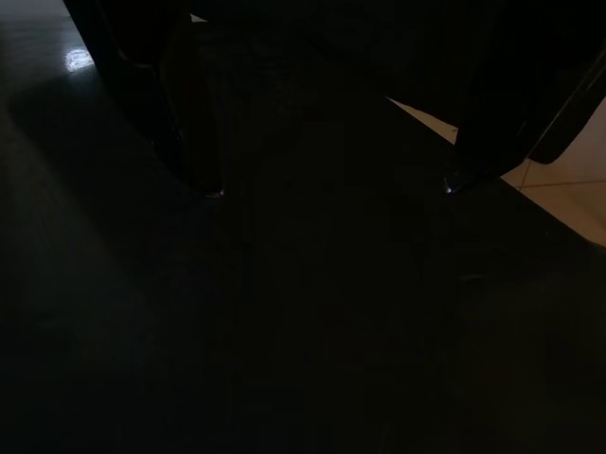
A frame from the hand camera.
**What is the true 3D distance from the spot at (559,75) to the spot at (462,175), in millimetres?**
Around 34 millimetres

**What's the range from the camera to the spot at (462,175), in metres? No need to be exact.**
Around 0.10 metres

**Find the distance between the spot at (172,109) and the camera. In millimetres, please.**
Around 73 millimetres

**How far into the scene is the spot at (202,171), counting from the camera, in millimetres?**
Around 93 millimetres

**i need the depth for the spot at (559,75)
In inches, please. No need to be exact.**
Around 3 inches

